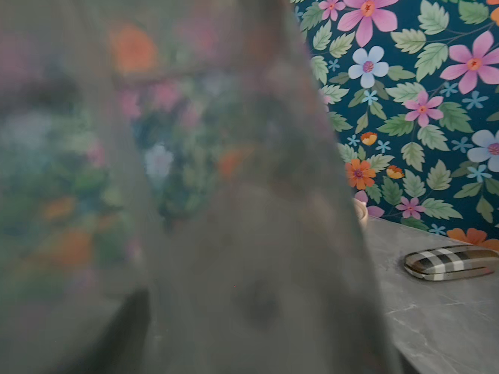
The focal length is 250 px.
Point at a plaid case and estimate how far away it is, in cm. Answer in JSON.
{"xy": [450, 262], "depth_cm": 43.1}
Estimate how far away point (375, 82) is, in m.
0.581
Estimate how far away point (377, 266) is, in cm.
49.8
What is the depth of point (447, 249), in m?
0.461
